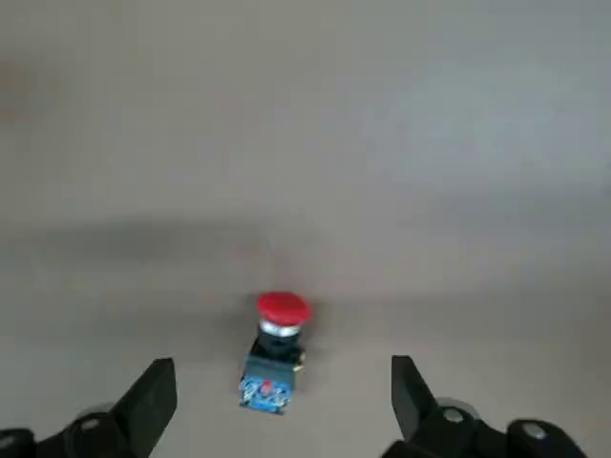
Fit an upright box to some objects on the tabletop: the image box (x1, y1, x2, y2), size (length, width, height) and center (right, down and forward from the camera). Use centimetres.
1. red emergency stop button: [257, 292, 312, 326]; [3.5, 1.7, 2.8]; [-1.4, 5.4, 25.8] cm

